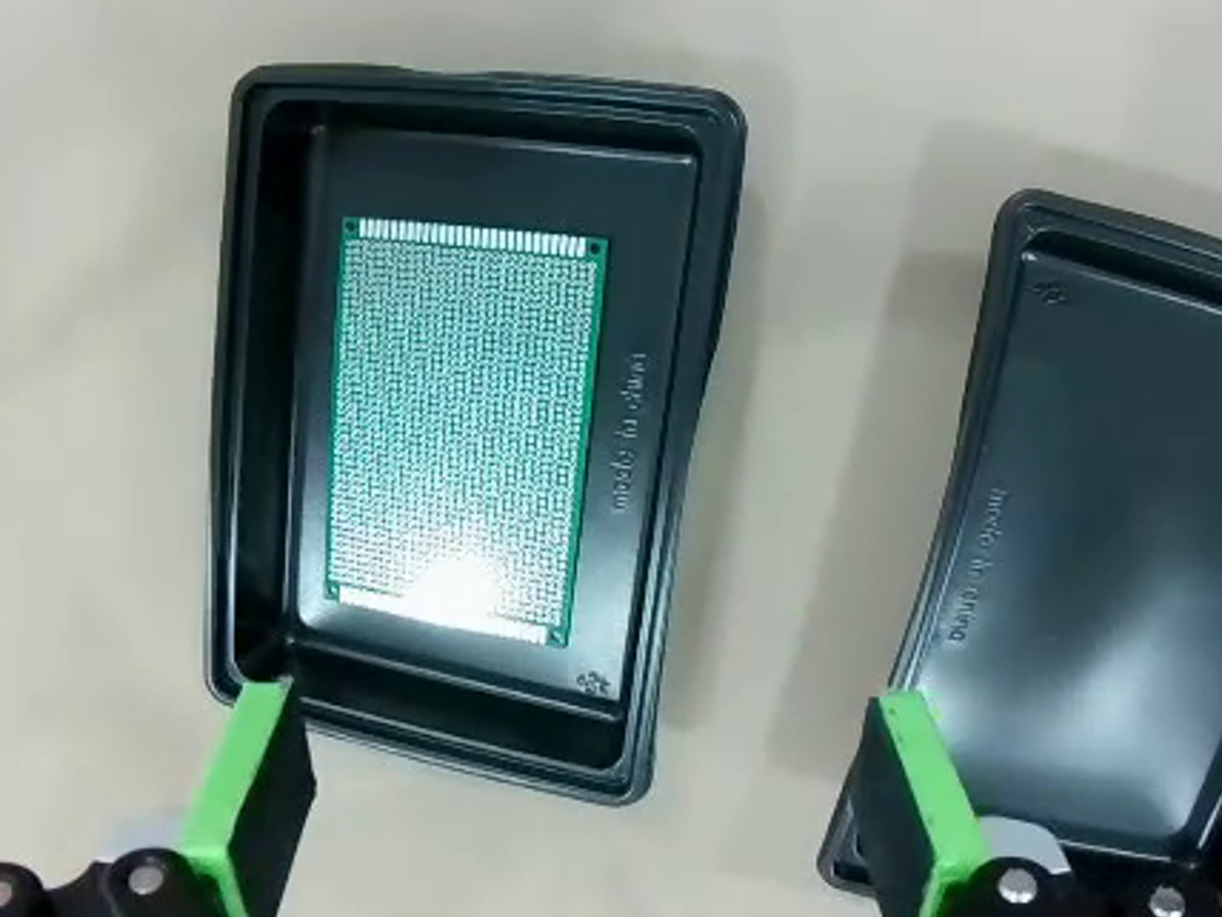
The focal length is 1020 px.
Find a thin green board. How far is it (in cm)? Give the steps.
Position in the image: (463, 321)
Edges: (437, 624), (476, 226)
Size in pixels = √((476 − 437)² + (624 − 226)²) = 400 px
True size ≈ 12.0 cm
Distance = focal length × true size / size in pixels = 1020 × 12.0 / 400 = 30.6 cm
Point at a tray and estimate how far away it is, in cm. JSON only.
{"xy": [1200, 435], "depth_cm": 24.3}
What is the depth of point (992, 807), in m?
0.273
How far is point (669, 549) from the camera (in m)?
0.254
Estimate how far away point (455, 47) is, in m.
0.276
